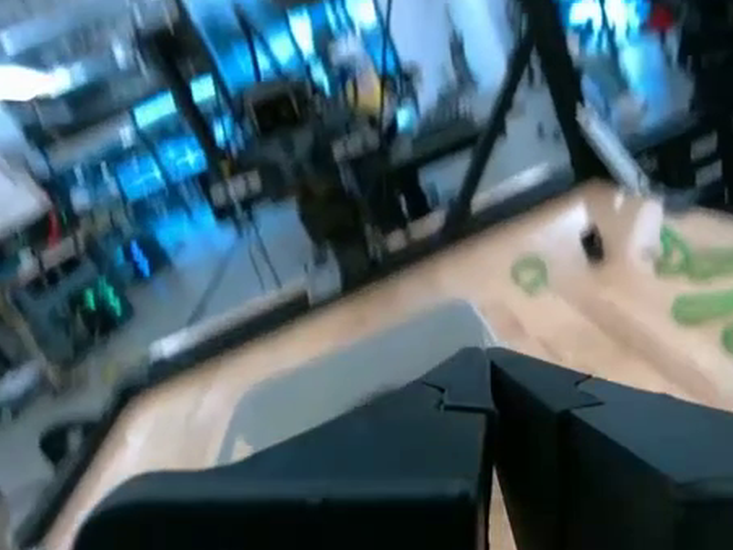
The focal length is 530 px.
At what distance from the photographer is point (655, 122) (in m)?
0.78

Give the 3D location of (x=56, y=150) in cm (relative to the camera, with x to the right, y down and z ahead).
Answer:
(-229.8, -93.0, 421.5)

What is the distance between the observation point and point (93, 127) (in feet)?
13.92

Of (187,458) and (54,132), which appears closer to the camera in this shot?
(187,458)

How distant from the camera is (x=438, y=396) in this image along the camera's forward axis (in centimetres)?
7.3

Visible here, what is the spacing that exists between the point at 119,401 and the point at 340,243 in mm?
359

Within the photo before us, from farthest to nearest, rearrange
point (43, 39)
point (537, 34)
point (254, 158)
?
point (43, 39) > point (537, 34) > point (254, 158)

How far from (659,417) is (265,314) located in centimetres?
74.8

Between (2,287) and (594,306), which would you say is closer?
(594,306)

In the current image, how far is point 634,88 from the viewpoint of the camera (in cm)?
345.2

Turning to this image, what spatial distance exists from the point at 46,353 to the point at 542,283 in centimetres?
408.3

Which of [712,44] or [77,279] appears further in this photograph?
[77,279]

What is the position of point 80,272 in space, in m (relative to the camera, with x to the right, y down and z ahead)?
(-2.072, -0.017, 4.110)

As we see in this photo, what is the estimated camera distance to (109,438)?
2.209ft

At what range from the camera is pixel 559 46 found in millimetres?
665

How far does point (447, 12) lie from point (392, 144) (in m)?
2.79

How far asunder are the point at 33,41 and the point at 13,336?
208.6 cm

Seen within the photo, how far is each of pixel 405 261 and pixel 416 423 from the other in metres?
0.68

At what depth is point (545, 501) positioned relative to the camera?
0.07 m

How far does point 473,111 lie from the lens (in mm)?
1221

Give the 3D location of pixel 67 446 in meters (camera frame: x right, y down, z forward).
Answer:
(-0.358, 0.208, 0.679)

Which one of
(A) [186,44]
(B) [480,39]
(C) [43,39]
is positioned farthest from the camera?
(C) [43,39]

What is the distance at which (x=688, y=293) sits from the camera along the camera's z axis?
1.322ft
